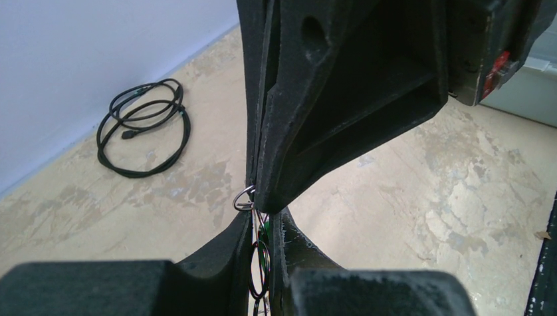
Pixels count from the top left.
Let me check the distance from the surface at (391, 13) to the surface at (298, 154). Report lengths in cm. Best guess: 4.8 centimetres.
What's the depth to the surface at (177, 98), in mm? Roughly 573 millimetres.
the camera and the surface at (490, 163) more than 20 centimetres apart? yes
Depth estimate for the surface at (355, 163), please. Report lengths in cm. Maybe 45.5 centimetres.
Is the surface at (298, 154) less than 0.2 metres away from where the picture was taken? yes
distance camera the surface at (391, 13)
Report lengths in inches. 3.0 inches.
